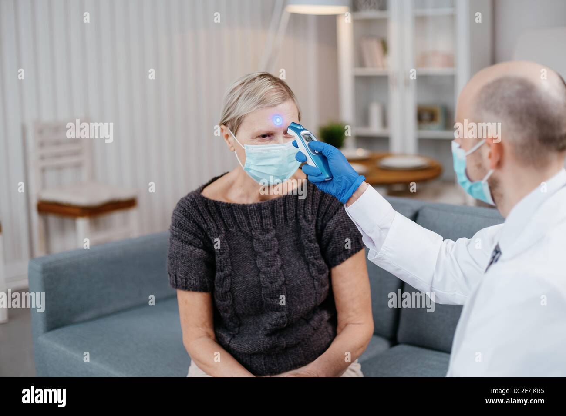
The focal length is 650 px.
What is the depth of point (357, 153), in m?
3.861
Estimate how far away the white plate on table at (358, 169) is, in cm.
342.0
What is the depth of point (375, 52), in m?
4.754
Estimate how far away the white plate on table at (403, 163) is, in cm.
357.0
